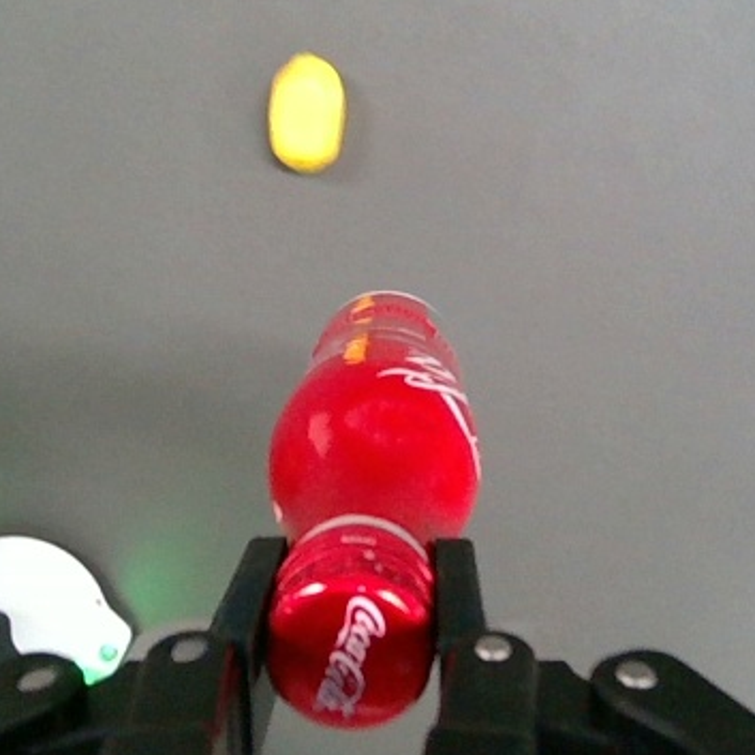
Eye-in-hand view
**Question:** I'm trying to figure out if the red cap @ (351, 621) or the bottle @ (375, 471) is closer to the camera. Which?
**Answer:** red cap

**Question:** Tell me how wide the red cap @ (351, 621) is. (Unit: m)
**Answer:** 0.024

